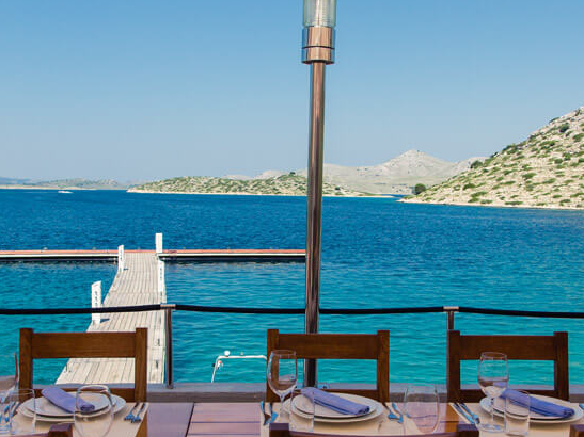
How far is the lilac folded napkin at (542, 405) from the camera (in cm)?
217.2
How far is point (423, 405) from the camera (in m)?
1.811
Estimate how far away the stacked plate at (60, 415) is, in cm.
204.6
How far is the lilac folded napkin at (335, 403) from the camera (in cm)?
212.3
